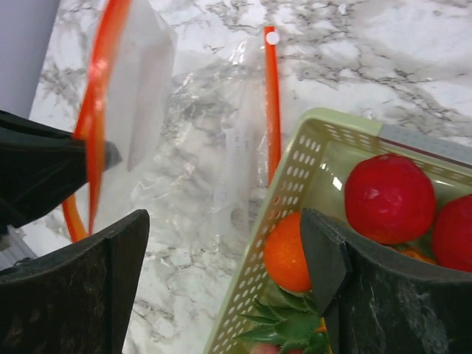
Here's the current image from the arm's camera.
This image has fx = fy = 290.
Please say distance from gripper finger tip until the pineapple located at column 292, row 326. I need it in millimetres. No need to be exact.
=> 162 mm
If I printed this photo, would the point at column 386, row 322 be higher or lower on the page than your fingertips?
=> lower
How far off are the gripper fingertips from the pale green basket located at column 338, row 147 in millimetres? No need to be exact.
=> 203 mm
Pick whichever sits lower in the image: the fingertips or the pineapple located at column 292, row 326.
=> the pineapple located at column 292, row 326
